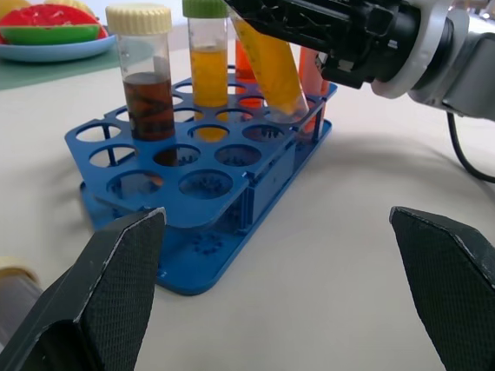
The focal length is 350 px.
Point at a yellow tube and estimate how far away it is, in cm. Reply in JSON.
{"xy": [269, 61], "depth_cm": 21.9}
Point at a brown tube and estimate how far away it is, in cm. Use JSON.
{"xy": [148, 77], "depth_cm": 19.4}
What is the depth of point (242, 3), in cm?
18.8
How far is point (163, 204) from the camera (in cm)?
16.1
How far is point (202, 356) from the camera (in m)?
0.145
